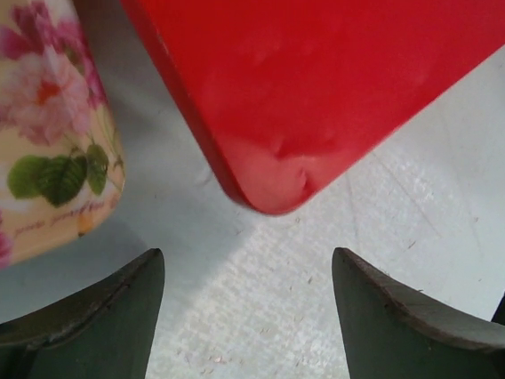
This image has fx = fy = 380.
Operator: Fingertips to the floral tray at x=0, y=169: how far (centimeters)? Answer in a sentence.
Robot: From the fingertips, the distance to the floral tray at x=0, y=169 comes to 8.9 centimeters.
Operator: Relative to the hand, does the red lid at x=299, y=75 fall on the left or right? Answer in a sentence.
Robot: To reach the red lid at x=299, y=75, the hand has to go right.
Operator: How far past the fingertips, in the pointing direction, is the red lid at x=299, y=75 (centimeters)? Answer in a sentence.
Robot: For the fingertips to be even with the red lid at x=299, y=75, the arm must advance 0.7 centimeters.
